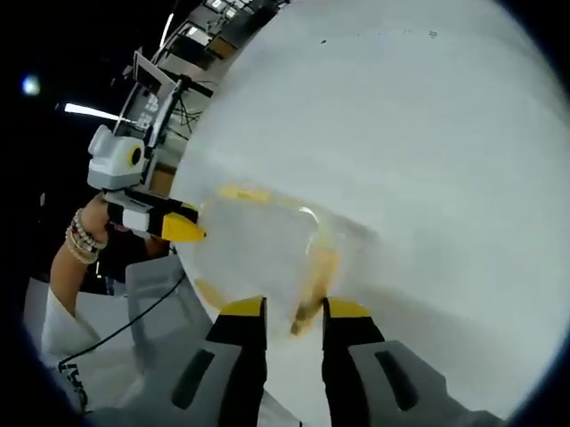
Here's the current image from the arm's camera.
Of the spot at x=305, y=150 and the spot at x=367, y=209, which is a longer way from the camera?
the spot at x=305, y=150
Which is nearest the camera out of the spot at x=298, y=197 and the spot at x=247, y=89?
the spot at x=298, y=197
Find the distance between the spot at x=365, y=302 and the camera. (Unit: inches)
about 6.0 inches
Could you tell me how far apart the spot at x=298, y=197 and the spot at x=305, y=150 really are (inches)?
about 2.5 inches
What's the depth of the spot at x=310, y=183 in this frame (inches)?
about 8.6 inches
The spot at x=195, y=215 — depth (inches)?
about 9.3 inches
